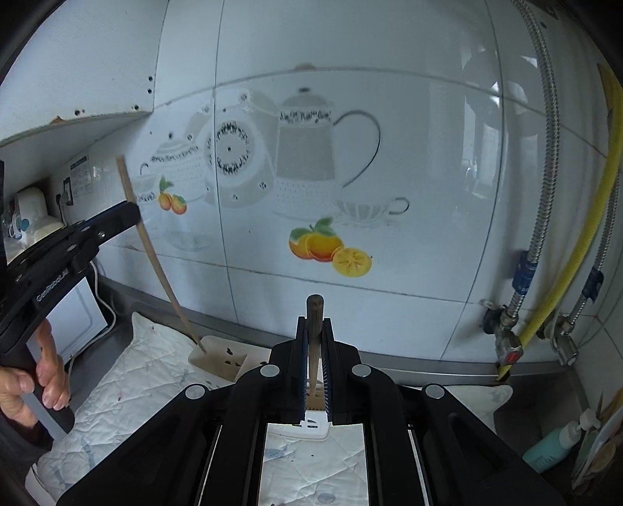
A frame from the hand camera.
Query: How far off is point (302, 185) from whoever took this picture?
Result: Around 25.2 cm
Query: Where along the depth axis is point (302, 97), counting from the camera?
Result: Around 20.6 cm
Query: More than 20 cm between the camera and point (187, 137)? Answer yes or no.
Result: Yes
Query: At what distance from the camera does point (376, 352) appear?
Result: Around 33.0 cm
